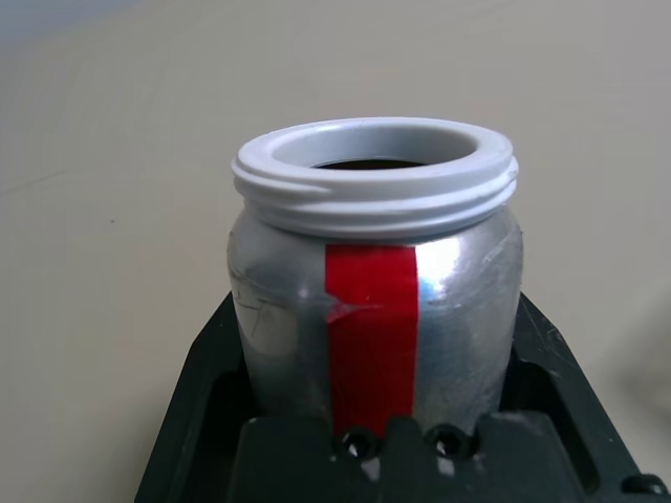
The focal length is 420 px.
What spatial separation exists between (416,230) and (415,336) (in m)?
0.017

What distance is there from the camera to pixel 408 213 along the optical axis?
0.210ft

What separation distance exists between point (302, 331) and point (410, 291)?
1.8cm

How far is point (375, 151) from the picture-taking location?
0.098 meters

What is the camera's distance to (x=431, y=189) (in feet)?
0.214

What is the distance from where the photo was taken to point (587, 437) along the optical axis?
0.065 m

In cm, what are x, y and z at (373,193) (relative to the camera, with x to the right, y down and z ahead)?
(0.6, -0.9, 6.4)

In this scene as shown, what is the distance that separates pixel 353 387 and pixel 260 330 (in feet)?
0.062

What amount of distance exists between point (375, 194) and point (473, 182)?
1.7 centimetres

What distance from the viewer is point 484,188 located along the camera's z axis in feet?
0.227

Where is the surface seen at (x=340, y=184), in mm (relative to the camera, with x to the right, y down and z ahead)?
(0, -11, 64)

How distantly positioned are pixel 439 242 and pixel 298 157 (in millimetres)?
40

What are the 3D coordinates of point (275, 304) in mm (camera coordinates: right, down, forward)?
(-10, 8, 68)

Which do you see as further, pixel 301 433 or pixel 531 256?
pixel 531 256

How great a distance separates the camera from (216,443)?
7.4cm

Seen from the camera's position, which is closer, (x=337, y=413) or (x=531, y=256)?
(x=337, y=413)

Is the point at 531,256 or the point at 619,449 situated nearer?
the point at 619,449

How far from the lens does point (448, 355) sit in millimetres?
67

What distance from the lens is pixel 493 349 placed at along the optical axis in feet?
0.238

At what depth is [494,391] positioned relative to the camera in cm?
7.8

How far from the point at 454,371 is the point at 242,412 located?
0.043 meters
